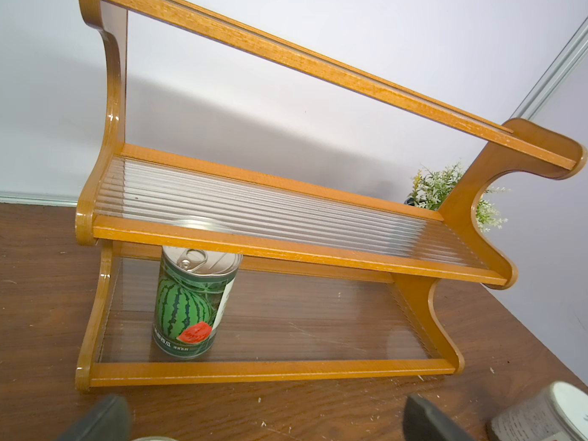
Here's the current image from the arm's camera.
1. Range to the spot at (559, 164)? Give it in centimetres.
34.2cm
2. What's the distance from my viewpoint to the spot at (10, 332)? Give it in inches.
10.2in
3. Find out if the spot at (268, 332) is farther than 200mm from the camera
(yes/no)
yes
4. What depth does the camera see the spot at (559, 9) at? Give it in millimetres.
638mm
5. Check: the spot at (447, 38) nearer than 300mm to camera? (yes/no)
no
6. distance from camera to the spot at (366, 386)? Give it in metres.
0.370m
